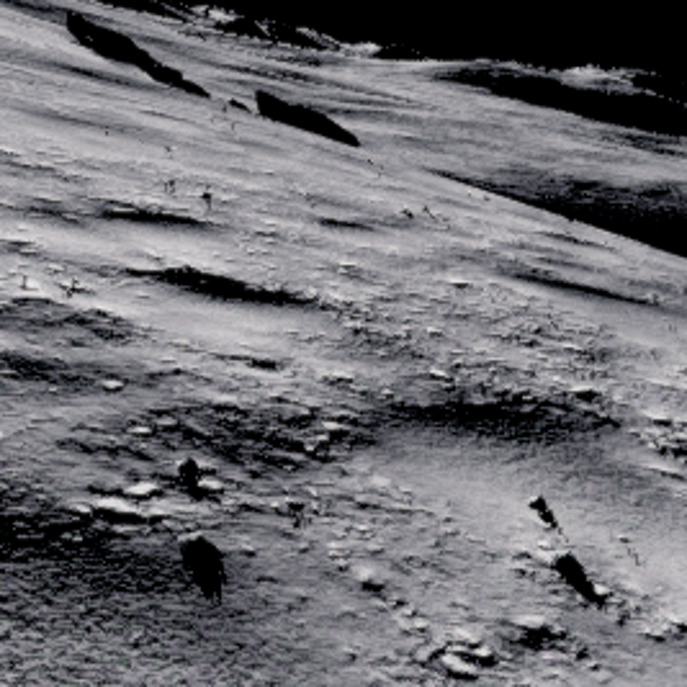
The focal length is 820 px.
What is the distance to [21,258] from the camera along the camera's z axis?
9.23ft

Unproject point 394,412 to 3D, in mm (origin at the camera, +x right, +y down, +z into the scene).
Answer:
(132, 201, 2271)

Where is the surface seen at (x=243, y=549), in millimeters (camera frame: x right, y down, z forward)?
(-180, 369, 1421)

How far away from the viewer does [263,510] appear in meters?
1.57

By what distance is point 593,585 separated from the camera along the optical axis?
163 centimetres

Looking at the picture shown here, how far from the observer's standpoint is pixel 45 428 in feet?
5.48

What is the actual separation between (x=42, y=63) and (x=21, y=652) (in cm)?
1201

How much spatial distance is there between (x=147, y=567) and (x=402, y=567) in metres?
0.48

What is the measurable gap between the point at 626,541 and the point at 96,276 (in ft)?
6.18

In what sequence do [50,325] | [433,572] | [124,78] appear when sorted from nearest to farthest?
[433,572] < [50,325] < [124,78]

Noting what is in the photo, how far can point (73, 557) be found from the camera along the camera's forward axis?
4.15ft

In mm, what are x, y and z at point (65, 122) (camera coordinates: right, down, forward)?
(-2107, -1604, 6399)

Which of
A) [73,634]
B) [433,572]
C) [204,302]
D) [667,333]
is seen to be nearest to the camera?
[73,634]

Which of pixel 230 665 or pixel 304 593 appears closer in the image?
pixel 230 665

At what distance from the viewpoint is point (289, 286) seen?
3.31 m

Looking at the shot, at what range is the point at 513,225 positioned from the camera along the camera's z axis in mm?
6633

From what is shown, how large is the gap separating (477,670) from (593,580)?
0.48 m

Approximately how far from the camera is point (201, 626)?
3.88ft

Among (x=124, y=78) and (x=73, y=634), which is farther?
(x=124, y=78)

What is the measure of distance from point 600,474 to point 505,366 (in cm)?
80

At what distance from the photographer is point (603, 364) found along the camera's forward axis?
3.32 metres

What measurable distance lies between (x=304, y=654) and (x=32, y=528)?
1.68ft

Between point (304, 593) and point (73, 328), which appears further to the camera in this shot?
point (73, 328)
